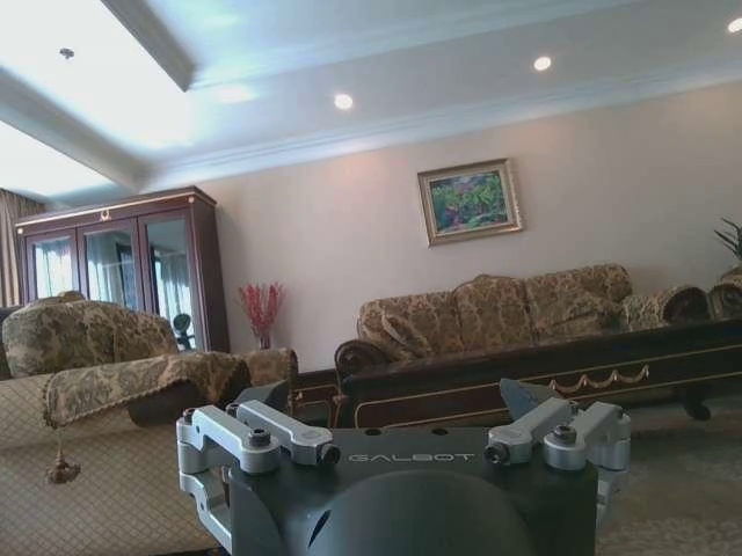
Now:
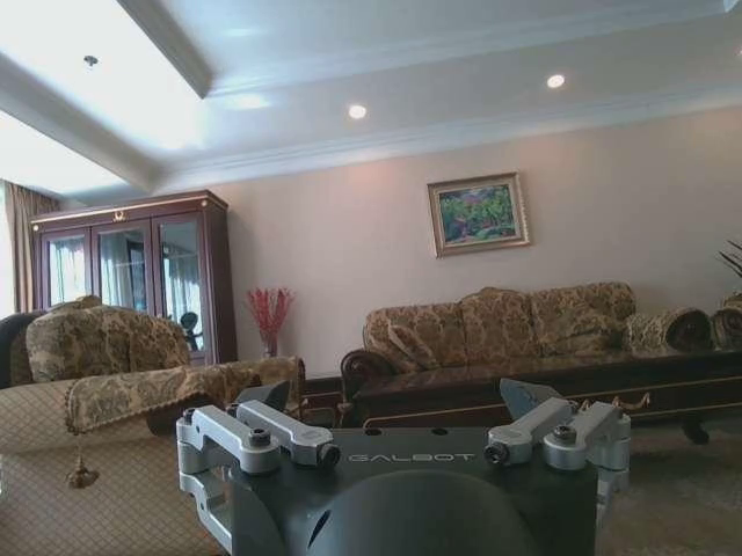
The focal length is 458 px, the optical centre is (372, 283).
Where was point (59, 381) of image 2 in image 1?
[38, 375]
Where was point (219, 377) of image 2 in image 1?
[203, 363]
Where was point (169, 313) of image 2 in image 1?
[161, 313]
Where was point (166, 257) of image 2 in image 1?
[157, 260]
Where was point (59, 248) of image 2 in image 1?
[46, 250]
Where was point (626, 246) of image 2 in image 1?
[620, 228]
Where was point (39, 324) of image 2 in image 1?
[16, 318]
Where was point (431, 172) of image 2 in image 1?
[422, 160]
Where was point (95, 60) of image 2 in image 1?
[71, 53]
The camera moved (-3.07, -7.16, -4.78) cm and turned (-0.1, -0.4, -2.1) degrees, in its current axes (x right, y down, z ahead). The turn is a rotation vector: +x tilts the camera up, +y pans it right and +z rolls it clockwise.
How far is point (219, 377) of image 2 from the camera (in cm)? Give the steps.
Match in image 1: (203, 363)
Lens distortion: small
With the camera's turn undone = (203, 363) rotated by (0.1, 0.4, 2.1) degrees = (204, 356)
Shift in y = 356 - 377 = -21 px
Pixels from centre = 356 - 283 = 73 px
Depth = (focal length * move down - pixels from centre * move ahead) / shift = (458 * (-7.16) - 73 * (-4.78)) / (-21) = (-3279.28 - (-348.94)) / (-21) = -2930.34 / (-21) = 139.5 cm
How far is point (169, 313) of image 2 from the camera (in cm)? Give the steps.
Match in image 1: (161, 313)
Lens distortion: small
With the camera's turn undone = (161, 313) rotated by (0.1, 0.4, 2.1) degrees = (164, 304)
Shift in y = 304 - 313 = -9 px, too small to triangulate
Estimated depth ≈ 342.1 cm
